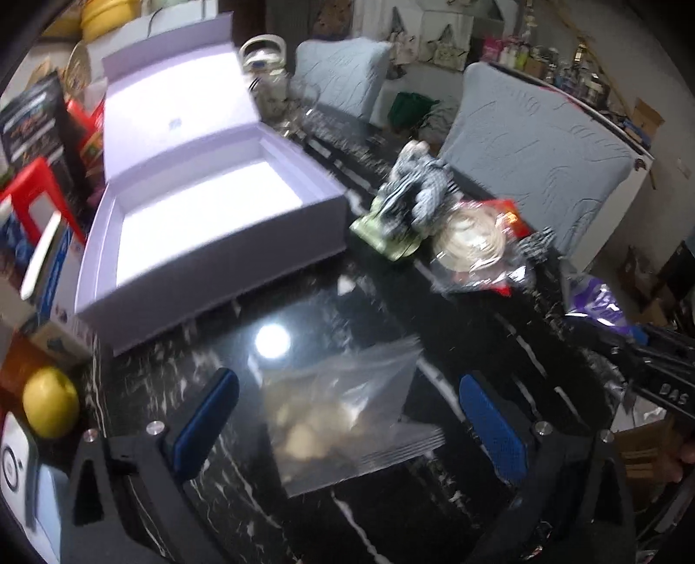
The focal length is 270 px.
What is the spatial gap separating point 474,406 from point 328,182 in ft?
0.607

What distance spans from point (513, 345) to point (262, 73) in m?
0.589

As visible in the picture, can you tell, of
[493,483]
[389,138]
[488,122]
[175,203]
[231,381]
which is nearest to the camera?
[231,381]

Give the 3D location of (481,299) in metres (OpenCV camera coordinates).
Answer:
(0.116, 0.006, 0.208)

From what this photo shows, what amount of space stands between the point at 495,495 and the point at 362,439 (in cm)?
10.1

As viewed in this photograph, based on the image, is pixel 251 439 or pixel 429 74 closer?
pixel 251 439

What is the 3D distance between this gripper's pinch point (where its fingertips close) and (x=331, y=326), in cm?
5.7

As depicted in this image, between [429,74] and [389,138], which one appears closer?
[389,138]

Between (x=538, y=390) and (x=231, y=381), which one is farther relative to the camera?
(x=538, y=390)

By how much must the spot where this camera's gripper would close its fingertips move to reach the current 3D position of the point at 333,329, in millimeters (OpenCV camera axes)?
(-9, -10, 54)

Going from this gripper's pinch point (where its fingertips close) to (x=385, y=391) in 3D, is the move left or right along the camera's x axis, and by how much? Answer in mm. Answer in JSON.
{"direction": "right", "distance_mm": 25}

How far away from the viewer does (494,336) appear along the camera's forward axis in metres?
0.186

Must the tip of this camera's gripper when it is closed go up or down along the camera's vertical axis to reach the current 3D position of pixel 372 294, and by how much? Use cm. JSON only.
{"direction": "up", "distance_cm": 3.4}

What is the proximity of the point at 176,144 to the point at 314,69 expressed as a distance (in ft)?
2.097

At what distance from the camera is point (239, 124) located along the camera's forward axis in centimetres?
27.8

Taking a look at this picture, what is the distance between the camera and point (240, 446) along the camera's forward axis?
131 millimetres

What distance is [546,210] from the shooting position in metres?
0.423

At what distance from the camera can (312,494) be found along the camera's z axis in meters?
0.118

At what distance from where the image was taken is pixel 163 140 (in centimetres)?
23.9

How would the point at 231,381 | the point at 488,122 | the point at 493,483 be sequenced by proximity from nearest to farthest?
the point at 231,381
the point at 493,483
the point at 488,122

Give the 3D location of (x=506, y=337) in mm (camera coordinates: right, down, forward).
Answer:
(130, 36, 186)

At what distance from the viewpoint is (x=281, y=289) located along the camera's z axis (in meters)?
0.202

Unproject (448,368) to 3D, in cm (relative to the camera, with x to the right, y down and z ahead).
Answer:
(7.0, 5.3, 17.0)

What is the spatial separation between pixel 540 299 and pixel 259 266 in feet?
0.849

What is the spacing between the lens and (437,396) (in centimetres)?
15.8

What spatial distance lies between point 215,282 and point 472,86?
685mm

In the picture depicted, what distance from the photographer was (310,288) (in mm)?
204
